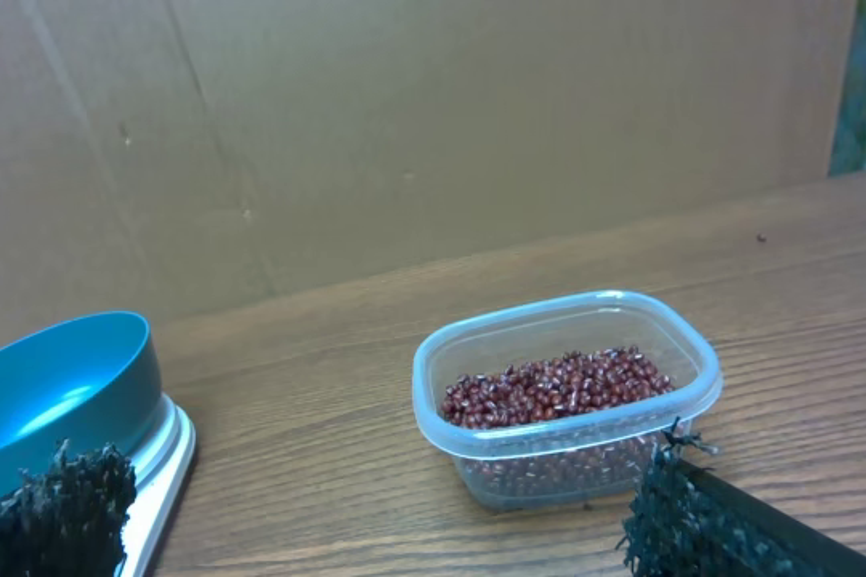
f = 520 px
the bowl at 566,459 depth along approach from the jaw tips: 5.1 inches.
the bowl at 566,459 horizontal offset from tool tip: 3.5 inches right.
